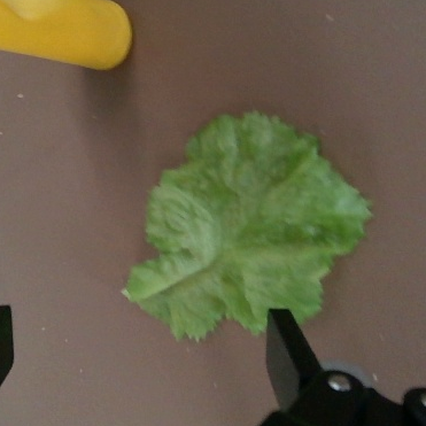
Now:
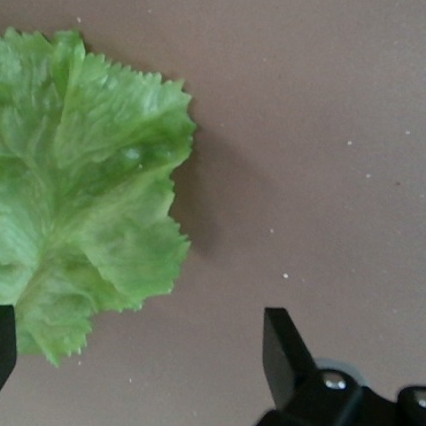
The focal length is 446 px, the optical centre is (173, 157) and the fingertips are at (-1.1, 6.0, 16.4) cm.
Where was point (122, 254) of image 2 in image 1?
[271, 289]
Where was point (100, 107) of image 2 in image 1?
[311, 192]
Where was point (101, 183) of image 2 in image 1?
[279, 237]
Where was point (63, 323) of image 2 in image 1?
[198, 313]
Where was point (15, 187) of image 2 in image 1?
[221, 209]
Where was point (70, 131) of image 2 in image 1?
[284, 196]
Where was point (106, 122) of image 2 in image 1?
[309, 202]
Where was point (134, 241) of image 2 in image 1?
[285, 285]
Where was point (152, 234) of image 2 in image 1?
[301, 287]
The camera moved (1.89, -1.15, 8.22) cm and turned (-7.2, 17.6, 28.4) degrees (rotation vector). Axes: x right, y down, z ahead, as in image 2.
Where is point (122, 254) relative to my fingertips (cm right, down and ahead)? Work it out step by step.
Match in image 1: (271, 289)
Lens distortion: small
With the camera's turn undone = (271, 289) rotated by (7.2, -17.6, -28.4) degrees = (172, 202)
Disparity in y = 202 - 254 = -52 px
Pixels from centre = 202 - 157 = 45 px
Depth = (focal length * move down - pixels from centre * move ahead) / disparity = (446 * (-1.15) - 45 * 8.22) / (-52) = (-512.9 - 369.9) / (-52) = -882.8 / (-52) = 17.0 cm
Right of the camera = (x - centre x) * depth / focal length = (122 - 173) * 17.0 / 446 = -1.9 cm
Down from the camera = (y - centre y) * depth / focal length = (254 - 157) * 17.0 / 446 = 3.7 cm
From the fingertips = (right, down, depth) - fingertips = (-1.9, 3.7, 17.0) - (-1.1, 6.0, 16.4) = (-0.8, -2.3, 0.6) cm
Would the fingertips close on that exact spot? no
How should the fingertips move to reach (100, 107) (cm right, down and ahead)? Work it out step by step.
Match in image 1: (311, 192)
Lens distortion: small
With the camera's turn undone = (311, 192) rotated by (7.2, -17.6, -28.4) degrees = (162, 103)
Disparity in x = 162 - 100 = 62 px
Pixels from centre = 162 - 173 = -11 px
Depth = (focal length * move right - pixels from centre * move ahead) / disparity = (446 * 1.89 - (-11) * 8.22) / 62 = (842.94 - (-90.42)) / 62 = 933.36 / 62 = 15.1 cm
Right of the camera = (x - centre x) * depth / focal length = (100 - 173) * 15.1 / 446 = -2.5 cm
Down from the camera = (y - centre y) * depth / focal length = (107 - 157) * 15.1 / 446 = -1.7 cm
From the fingertips = (right, down, depth) - fingertips = (-2.5, -1.7, 15.1) - (-1.1, 6.0, 16.4) = (-1.4, -7.7, -1.3) cm
Would the fingertips close on that exact spot? no
